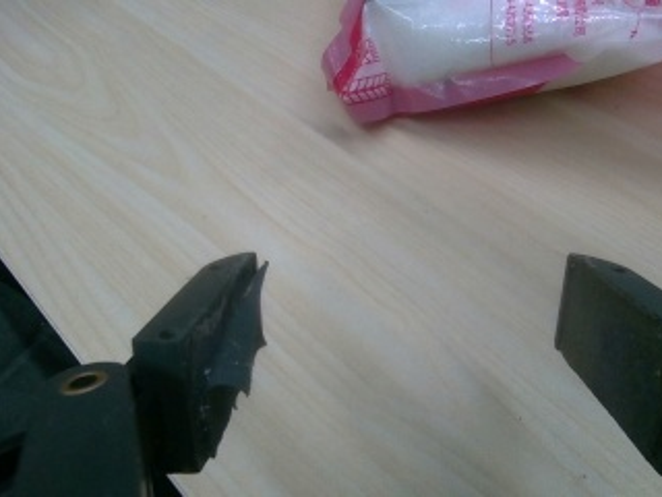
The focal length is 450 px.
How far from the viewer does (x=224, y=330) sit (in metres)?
0.079

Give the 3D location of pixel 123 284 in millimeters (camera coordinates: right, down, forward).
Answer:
(-67, 12, 152)

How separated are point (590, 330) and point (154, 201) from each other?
14.7 cm

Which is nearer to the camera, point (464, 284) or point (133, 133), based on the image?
point (464, 284)

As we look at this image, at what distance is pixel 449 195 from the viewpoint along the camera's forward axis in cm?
16.1

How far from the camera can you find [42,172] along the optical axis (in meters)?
0.182

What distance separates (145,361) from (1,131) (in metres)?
0.183

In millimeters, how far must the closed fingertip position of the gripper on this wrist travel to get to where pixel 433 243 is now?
44

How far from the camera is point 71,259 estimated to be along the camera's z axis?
0.523 feet

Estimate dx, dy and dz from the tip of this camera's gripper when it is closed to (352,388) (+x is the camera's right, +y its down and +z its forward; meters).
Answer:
(-0.012, 0.033, 0.016)

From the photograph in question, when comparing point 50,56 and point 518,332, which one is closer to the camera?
point 518,332

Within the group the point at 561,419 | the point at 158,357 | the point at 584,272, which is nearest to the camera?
the point at 158,357

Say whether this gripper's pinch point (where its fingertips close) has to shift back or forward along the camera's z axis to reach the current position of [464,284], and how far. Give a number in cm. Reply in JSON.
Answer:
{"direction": "forward", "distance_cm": 3.0}

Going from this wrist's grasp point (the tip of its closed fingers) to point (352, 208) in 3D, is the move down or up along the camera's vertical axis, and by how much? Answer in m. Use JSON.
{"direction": "up", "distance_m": 0.021}

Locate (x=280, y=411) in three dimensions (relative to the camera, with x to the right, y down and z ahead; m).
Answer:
(-0.014, 0.045, 0.126)

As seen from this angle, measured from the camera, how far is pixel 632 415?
0.072 metres

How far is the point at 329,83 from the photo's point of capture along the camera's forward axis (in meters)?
0.168

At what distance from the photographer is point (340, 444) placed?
12.0cm

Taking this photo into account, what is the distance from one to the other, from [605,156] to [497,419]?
0.366 feet

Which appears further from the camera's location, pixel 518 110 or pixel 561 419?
pixel 518 110

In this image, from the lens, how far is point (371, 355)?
13.2 centimetres

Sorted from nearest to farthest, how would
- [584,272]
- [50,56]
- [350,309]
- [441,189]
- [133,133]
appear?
[584,272], [350,309], [441,189], [133,133], [50,56]

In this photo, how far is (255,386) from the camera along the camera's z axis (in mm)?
131

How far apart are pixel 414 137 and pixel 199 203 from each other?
8.6 centimetres

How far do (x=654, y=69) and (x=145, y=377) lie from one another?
0.761ft

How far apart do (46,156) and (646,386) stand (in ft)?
0.688

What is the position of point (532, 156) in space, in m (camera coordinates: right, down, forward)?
(0.078, -0.036, 0.167)
